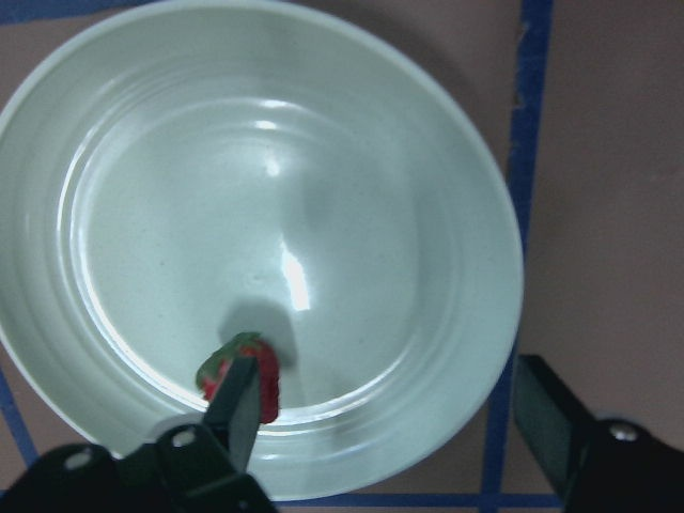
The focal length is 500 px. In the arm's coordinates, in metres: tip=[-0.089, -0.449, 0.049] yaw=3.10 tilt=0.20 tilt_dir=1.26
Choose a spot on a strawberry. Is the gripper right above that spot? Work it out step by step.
Strawberry: at (246, 344)
Going straight down, the gripper lands at: (387, 307)
Error right in the picture ≈ -0.057 m
Error up in the picture ≈ -0.015 m
Picture right, in the arm's axes = (cos(yaw), sin(yaw)) = (cos(3.10), sin(3.10)) = (-0.999, 0.042)
Picture up, in the arm's axes = (-sin(yaw), cos(yaw)) = (-0.042, -0.999)
Move = error right × picture right + error up × picture up = -0.057 × (-0.999, 0.042) + (-0.015) × (-0.042, -0.999) = (0.058, 0.013) m
Goal = tip + move = (-0.089, -0.449) + (0.058, 0.013) = (-0.031, -0.436) m
Length of the move = √(0.058² + 0.013²) = 0.059 m
Lined up (within 0.02 m)? 0.059 ≥ 0.02, so no
